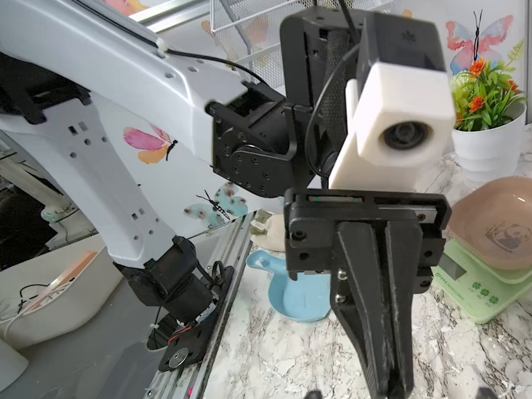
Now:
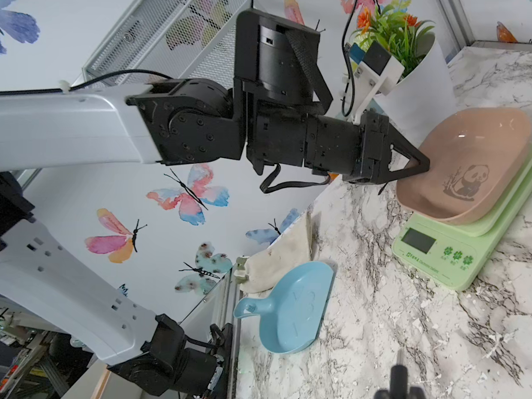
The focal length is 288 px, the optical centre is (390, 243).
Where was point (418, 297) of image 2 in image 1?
[439, 320]
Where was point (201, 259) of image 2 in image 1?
[222, 194]
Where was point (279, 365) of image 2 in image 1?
[278, 327]
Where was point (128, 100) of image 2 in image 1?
moved
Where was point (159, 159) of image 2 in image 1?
moved
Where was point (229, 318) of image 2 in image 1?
[232, 261]
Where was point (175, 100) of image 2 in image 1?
moved
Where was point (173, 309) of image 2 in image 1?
[172, 228]
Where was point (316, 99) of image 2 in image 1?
moved
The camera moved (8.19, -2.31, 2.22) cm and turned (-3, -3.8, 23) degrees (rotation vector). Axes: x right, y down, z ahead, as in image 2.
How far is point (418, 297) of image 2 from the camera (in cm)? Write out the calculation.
Match in image 1: (439, 320)
Lens distortion: small, but non-square pixels can throw off triangulation
Depth ≈ 34.6 cm
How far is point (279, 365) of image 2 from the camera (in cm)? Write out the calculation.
Match in image 1: (278, 327)
Lens distortion: small, but non-square pixels can throw off triangulation
Depth ≈ 43.4 cm
